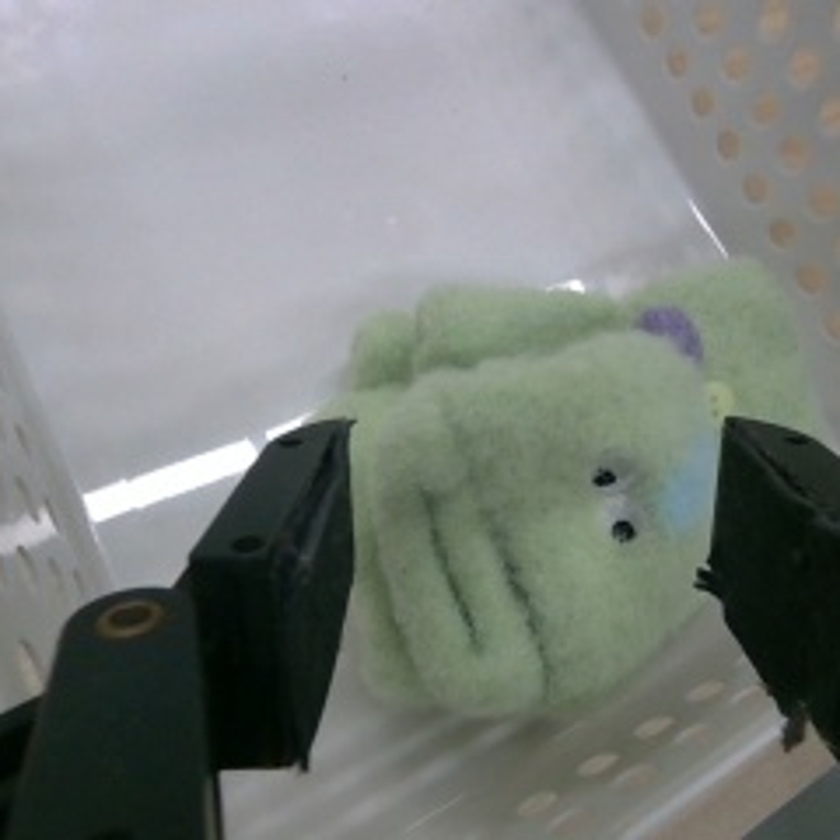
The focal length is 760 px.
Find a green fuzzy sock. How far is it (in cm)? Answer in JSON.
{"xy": [540, 400], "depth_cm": 13.2}
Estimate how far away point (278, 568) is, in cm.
7.1
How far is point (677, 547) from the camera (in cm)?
14.3
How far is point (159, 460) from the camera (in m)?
0.170
